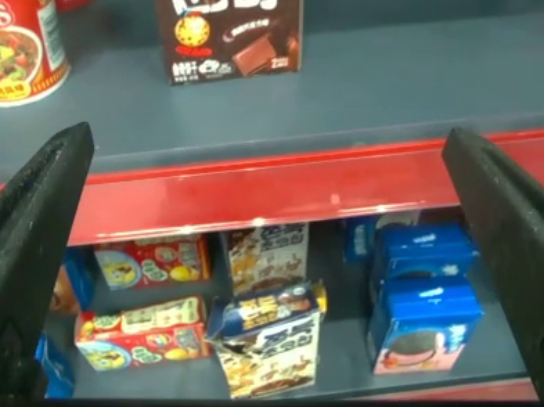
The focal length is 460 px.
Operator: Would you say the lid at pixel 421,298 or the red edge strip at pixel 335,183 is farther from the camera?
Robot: The lid is farther.
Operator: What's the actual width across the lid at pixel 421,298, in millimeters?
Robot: Probably around 38 mm.
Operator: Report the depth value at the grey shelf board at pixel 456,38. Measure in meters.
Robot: It's roughly 0.316 m from the lens.
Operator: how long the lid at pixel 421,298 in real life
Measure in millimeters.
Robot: Around 84 mm, longest side.
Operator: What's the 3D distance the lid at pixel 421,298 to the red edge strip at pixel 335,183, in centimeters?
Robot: Around 27.0 cm.
